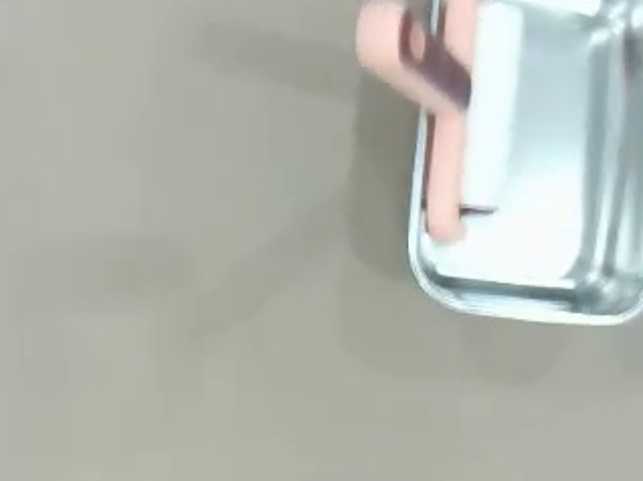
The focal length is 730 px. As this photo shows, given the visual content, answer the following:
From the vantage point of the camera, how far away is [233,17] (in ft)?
1.266

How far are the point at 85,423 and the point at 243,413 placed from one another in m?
0.092

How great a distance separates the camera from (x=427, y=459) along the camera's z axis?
396 mm

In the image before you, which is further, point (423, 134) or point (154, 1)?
point (154, 1)

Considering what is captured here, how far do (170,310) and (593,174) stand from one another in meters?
0.244

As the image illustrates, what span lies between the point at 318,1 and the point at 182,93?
0.088m

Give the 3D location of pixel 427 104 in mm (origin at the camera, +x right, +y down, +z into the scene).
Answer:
(43, -57, 297)

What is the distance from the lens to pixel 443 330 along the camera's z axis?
0.393 m

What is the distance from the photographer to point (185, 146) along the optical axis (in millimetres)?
388

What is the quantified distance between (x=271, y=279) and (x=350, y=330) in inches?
1.98

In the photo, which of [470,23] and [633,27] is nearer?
[470,23]

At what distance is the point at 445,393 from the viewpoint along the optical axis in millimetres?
394

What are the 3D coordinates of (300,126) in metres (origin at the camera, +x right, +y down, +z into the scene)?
(-0.012, -0.061, 0.388)

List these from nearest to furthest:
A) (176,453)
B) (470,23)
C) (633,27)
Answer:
(470,23)
(633,27)
(176,453)

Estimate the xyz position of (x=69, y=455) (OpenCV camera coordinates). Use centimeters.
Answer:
(-14.7, 12.0, 39.4)

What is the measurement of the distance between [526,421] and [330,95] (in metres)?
0.211

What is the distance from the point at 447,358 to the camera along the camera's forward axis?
393mm

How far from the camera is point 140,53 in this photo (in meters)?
0.386

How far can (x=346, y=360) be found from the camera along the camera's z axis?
0.393m

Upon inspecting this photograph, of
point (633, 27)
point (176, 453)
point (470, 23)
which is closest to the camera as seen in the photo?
point (470, 23)

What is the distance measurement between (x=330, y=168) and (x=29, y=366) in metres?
0.202

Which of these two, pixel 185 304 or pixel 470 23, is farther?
pixel 185 304

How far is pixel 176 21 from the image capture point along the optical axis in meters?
0.386
